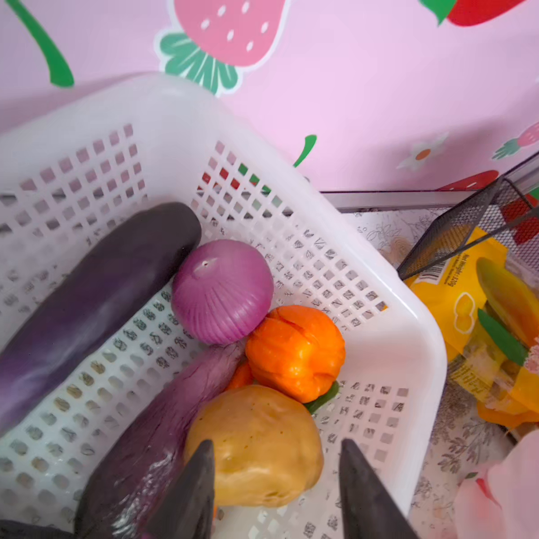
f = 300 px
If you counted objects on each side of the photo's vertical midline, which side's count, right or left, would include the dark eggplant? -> left
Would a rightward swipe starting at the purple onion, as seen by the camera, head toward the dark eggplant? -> no
